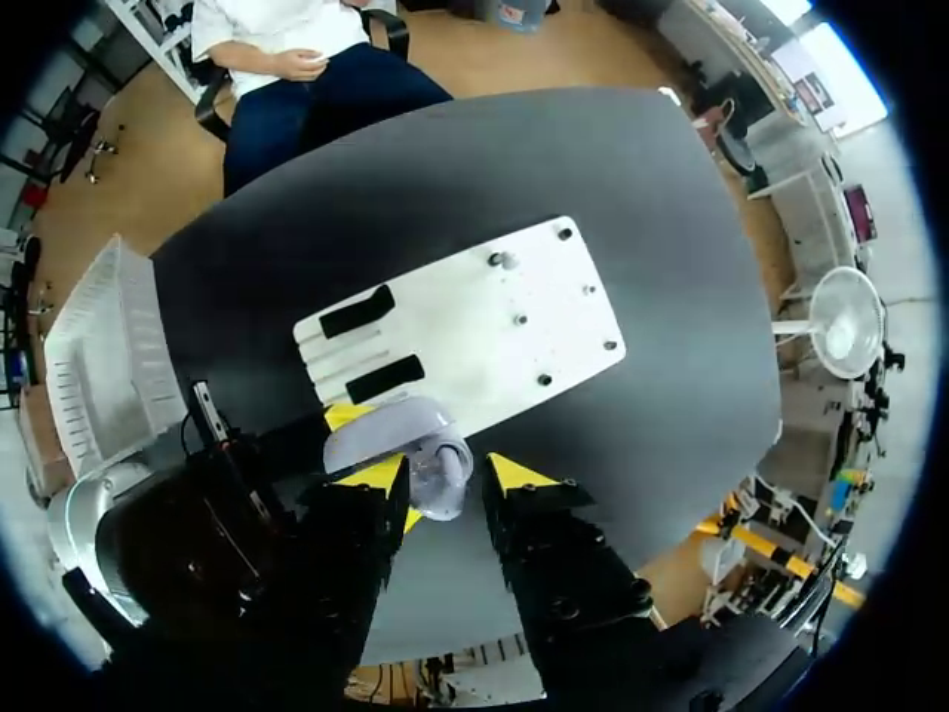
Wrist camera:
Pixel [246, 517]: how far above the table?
About 173 mm.

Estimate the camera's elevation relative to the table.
About 288 mm.

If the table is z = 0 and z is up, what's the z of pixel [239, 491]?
About 175 mm.

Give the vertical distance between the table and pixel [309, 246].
About 0 mm.

